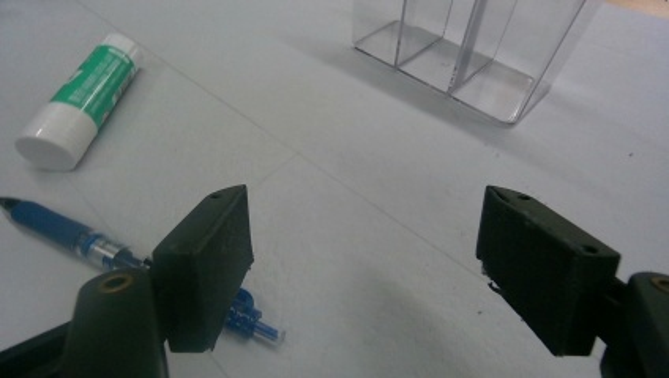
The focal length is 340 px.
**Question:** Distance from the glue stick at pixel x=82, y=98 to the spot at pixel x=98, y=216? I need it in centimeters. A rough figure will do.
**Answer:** 7 cm.

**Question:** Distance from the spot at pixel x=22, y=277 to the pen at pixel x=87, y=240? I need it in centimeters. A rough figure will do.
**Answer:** 3 cm.

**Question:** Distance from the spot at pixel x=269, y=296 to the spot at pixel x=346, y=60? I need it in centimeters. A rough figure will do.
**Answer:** 17 cm.

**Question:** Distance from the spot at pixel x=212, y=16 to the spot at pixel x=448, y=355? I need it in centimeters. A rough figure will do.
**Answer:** 29 cm.

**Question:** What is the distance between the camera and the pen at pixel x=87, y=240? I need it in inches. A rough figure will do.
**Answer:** 6 in.

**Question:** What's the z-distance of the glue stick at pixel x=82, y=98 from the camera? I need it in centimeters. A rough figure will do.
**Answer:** 18 cm.

